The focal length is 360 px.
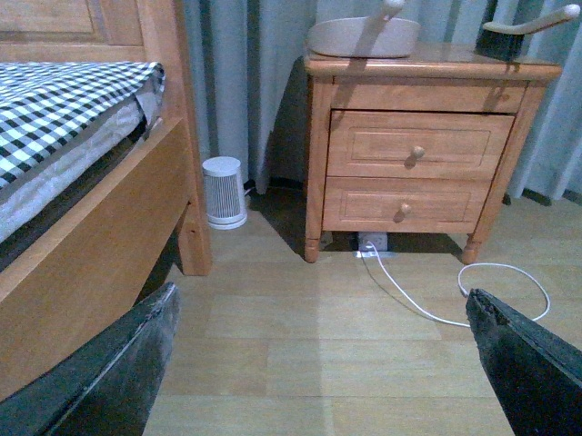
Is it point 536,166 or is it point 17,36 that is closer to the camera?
point 17,36

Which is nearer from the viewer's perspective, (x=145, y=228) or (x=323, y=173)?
(x=145, y=228)

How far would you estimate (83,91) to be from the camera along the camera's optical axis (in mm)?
454

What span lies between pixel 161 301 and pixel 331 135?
714 millimetres

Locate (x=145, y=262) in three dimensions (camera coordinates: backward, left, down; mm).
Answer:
(-505, 202, 56)

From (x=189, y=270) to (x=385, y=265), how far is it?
49.1 cm

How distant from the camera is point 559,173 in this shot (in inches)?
44.10

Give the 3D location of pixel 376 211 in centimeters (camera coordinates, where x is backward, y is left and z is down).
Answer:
(-85.5, -20.1, -2.8)

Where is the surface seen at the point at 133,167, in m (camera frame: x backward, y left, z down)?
(-0.473, 0.206, -0.073)

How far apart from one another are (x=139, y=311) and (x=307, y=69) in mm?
683

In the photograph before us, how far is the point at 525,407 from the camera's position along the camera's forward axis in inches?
3.12

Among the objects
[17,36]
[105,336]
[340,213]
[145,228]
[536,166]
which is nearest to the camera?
[105,336]

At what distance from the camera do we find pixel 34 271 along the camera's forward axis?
0.289m

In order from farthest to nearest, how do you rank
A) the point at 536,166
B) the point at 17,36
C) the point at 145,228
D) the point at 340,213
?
the point at 536,166
the point at 340,213
the point at 17,36
the point at 145,228

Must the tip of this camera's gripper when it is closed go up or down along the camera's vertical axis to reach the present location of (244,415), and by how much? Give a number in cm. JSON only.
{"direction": "down", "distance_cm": 30.5}

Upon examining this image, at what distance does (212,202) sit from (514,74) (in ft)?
2.482

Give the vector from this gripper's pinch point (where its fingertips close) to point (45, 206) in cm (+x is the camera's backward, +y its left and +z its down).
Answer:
(-24.0, 24.2, -3.7)

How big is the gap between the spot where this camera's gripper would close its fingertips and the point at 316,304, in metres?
0.744

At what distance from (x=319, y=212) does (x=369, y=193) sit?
0.401 feet

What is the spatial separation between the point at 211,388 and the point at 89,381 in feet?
2.141

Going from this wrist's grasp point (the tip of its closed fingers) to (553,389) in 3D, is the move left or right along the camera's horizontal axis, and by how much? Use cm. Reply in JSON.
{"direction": "right", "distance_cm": 4.4}

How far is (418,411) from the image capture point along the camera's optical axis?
61.5 centimetres

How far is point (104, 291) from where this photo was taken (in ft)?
1.303

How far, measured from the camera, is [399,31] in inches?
26.58

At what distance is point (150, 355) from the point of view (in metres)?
0.084

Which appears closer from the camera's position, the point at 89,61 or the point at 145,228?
the point at 145,228

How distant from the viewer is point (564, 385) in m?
0.070
